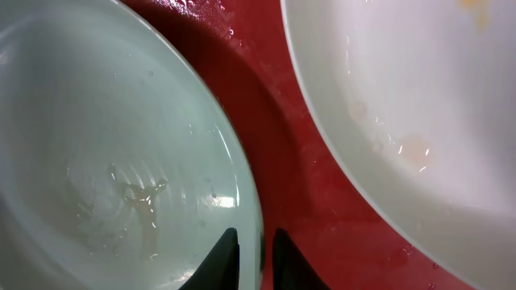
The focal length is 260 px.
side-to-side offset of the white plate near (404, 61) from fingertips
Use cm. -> right 4.6
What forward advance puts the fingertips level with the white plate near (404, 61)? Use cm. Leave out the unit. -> 1.2
